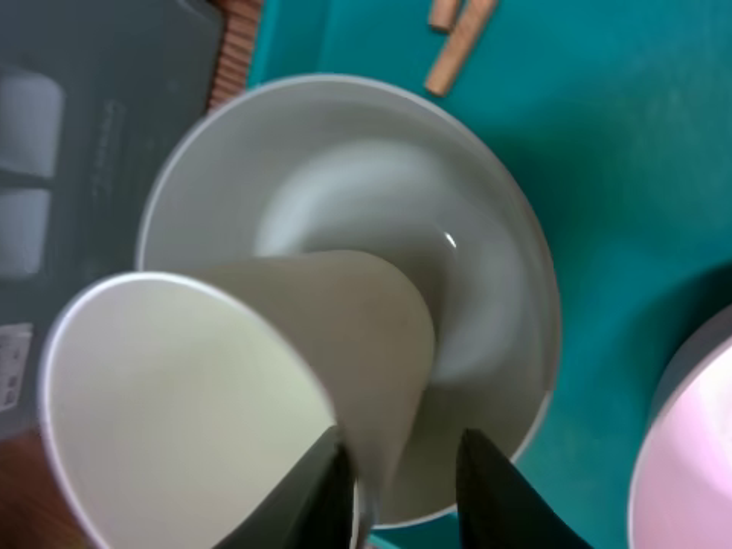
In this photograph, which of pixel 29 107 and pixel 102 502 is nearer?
pixel 102 502

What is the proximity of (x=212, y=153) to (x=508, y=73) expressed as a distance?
0.091m

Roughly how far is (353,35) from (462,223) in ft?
0.238

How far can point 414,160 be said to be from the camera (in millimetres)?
151

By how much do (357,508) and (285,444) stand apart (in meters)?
0.058

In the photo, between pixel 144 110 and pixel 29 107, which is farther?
pixel 144 110

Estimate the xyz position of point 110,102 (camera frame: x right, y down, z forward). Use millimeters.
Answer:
(-80, -54, 162)

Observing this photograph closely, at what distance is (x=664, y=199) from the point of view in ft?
0.453

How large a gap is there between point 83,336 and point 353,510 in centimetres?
7.0

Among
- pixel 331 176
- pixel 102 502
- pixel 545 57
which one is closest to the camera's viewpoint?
pixel 102 502

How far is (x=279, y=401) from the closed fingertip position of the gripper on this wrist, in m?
0.061

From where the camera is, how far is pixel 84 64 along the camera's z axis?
15.0cm

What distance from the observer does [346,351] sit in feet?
0.323

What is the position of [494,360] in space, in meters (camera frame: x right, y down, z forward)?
(0.039, 0.026, 0.148)

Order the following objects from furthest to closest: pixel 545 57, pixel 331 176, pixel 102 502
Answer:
pixel 331 176 > pixel 545 57 > pixel 102 502

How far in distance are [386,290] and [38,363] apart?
12.6 cm

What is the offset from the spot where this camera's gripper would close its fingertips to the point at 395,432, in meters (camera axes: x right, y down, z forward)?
(0.000, 0.000, 0.014)

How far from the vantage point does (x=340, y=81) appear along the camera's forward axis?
120mm

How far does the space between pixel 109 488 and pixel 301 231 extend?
94 mm

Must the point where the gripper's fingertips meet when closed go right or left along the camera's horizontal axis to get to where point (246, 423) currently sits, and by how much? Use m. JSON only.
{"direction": "left", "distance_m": 0.040}

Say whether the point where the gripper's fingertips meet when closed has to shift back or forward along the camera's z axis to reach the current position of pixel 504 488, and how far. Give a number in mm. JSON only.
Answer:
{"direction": "back", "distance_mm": 28}

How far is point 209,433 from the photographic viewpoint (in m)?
0.136

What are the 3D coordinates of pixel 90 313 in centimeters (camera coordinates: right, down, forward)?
(-5.8, 0.8, 10.9)

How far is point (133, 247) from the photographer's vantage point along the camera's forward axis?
19.2 centimetres

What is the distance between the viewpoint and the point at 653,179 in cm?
13.8

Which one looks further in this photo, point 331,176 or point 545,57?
point 331,176

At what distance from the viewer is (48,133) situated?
0.492 feet
